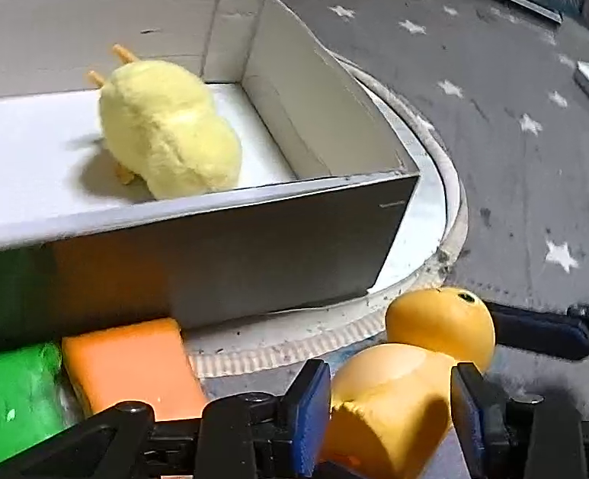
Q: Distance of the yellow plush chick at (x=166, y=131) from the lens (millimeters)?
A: Looks like 245 millimeters.
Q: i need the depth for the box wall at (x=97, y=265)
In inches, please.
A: It's about 7.1 inches away.
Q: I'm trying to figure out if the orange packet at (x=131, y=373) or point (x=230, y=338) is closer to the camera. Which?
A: That would be the orange packet at (x=131, y=373).
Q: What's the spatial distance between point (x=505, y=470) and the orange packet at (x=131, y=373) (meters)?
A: About 0.132 meters.
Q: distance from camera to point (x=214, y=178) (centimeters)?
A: Looks like 24.4 centimeters.
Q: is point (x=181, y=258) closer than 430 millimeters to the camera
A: Yes.
